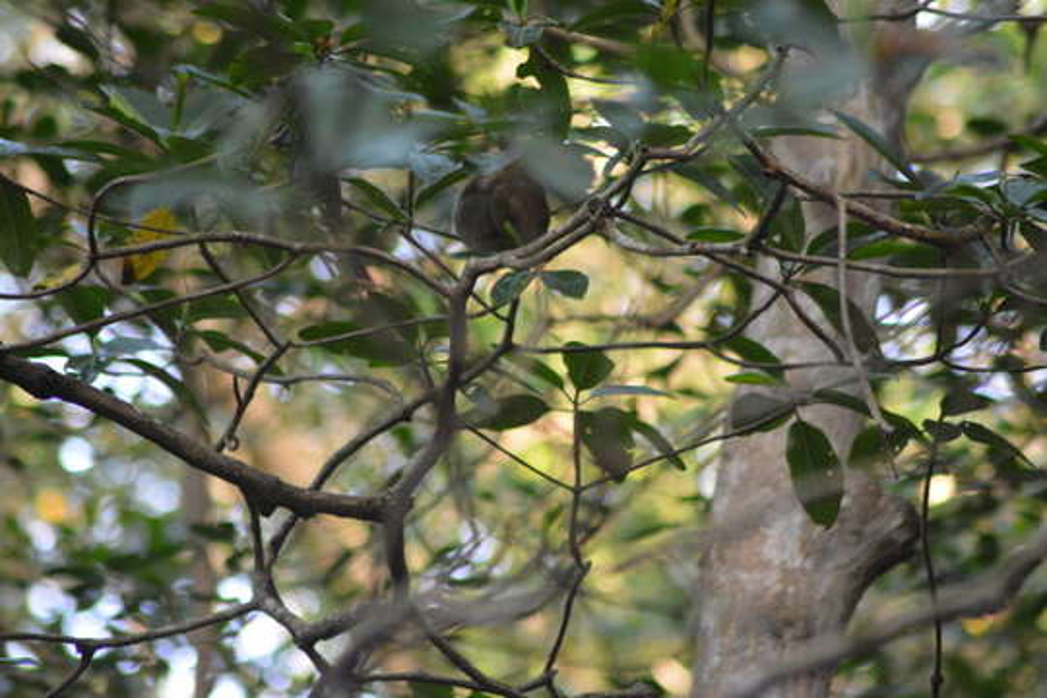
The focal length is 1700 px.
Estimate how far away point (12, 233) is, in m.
1.385
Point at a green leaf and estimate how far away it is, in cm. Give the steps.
Position in the image: (361, 342)
Edge pixels: (301, 330), (413, 355)
Size in pixels = √((413 − 301)² + (355 − 330)²) = 115 px
Real size ≈ 9.4 cm
Distance = focal length × real size ÷ size in pixels = 1700 × 9.4 ÷ 115 = 139.0 cm
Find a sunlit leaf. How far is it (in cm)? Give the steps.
Position in the image: (815, 472)
Edge pixels: (799, 419), (830, 526)
Size in pixels = √((830 − 799)² + (526 − 419)²) = 111 px
Real size ≈ 9.2 cm
Distance = focal length × real size ÷ size in pixels = 1700 × 9.2 ÷ 111 = 140.9 cm
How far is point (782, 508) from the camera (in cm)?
160.1
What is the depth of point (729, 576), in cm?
159.3
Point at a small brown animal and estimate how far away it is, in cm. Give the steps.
Position in the image: (501, 210)
Edge pixels: (458, 233), (543, 189)
Size in pixels = √((543 − 458)² + (233 − 189)²) = 96 px
Real size ≈ 8.2 cm
Distance = focal length × real size ÷ size in pixels = 1700 × 8.2 ÷ 96 = 145.2 cm
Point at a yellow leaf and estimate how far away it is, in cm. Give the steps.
Position in the image: (144, 237)
Edge pixels: (130, 282), (167, 208)
Size in pixels = √((167 − 130)² + (282 − 208)²) = 83 px
Real size ≈ 7.2 cm
Distance = focal length × real size ÷ size in pixels = 1700 × 7.2 ÷ 83 = 147.5 cm
